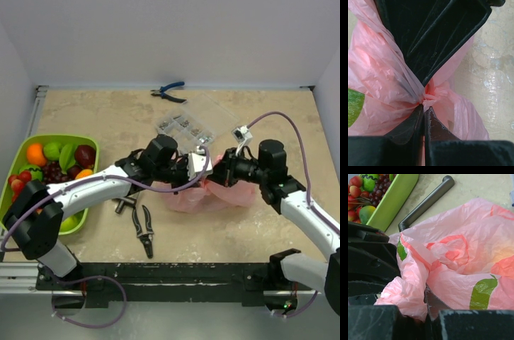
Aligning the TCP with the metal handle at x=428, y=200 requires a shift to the right.
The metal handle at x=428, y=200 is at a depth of fifteen inches.
